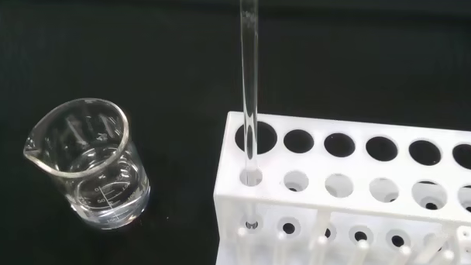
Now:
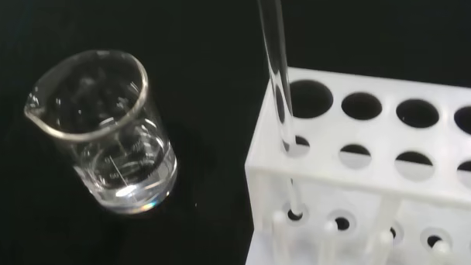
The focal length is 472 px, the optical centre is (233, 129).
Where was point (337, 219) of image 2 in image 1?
[285, 225]
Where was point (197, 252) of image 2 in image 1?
[173, 259]
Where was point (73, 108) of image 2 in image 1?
[61, 144]
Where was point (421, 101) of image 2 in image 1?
[344, 134]
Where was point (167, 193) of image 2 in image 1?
[143, 209]
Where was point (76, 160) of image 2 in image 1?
[68, 190]
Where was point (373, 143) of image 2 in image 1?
[308, 170]
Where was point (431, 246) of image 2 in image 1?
[357, 240]
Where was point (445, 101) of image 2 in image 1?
[359, 134]
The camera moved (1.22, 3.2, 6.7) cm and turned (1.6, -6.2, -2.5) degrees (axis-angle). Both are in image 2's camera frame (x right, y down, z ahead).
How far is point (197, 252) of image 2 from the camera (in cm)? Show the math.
In image 1: (173, 259)
Lens distortion: small
Corrected for the turn = (173, 259) rotated by (-1.6, 6.2, 2.5) degrees = (218, 270)
Parallax in x = 218 - 197 = 21 px
Pixels from centre = 218 - 233 = -15 px
Depth = (focal length * move right - pixels from centre * move ahead) / parallax = (472 * 1.22 - (-15) * 6.7) / 21 = (575.84 - (-100.5)) / 21 = 676.34 / 21 = 32.2 cm
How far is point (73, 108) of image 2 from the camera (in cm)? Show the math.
In image 1: (61, 144)
Lens distortion: small
Corrected for the turn = (61, 144) rotated by (-1.6, 6.2, 2.5) degrees = (116, 150)
Parallax in x = 116 - 73 = 43 px
Pixels from centre = 116 - 233 = -117 px
Depth = (focal length * move right - pixels from centre * move ahead) / parallax = (472 * 1.22 - (-117) * 6.7) / 43 = (575.84 - (-783.9)) / 43 = 1359.74 / 43 = 31.6 cm
